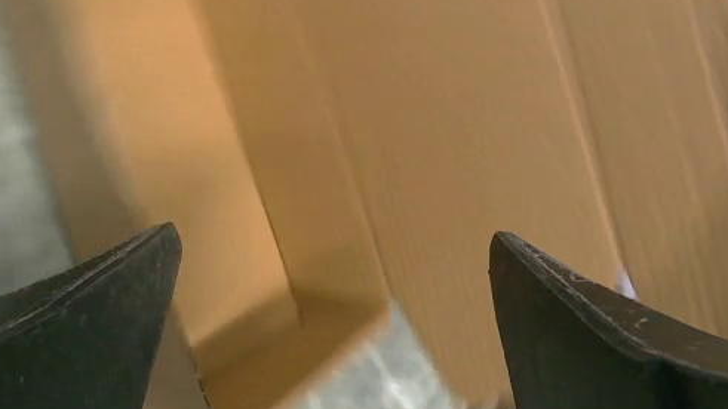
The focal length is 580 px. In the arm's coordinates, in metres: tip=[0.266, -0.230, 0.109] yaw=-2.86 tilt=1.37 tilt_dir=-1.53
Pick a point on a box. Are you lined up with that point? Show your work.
Box: at (466, 42)
Spot straight below the gripper: (131, 283)
Offset right in the picture ≈ 0.042 m
Offset up in the picture ≈ 0.074 m
Picture right, in the arm's axes = (cos(yaw), sin(yaw)) = (cos(-2.86), sin(-2.86)) = (-0.961, -0.278)
Picture up, in the arm's axes = (-sin(yaw), cos(yaw)) = (0.278, -0.961)
Move = offset right × picture right + offset up × picture up = 0.042 × (-0.961, -0.278) + 0.074 × (0.278, -0.961) = (-0.020, -0.083) m
Goal = tip + move = (0.266, -0.230) + (-0.020, -0.083) = (0.246, -0.313) m
Distance to move = √((-0.020)² + (-0.083)²) = 0.085 m
Lined up (within 0.02 m)? 0.085 ≥ 0.02, so no
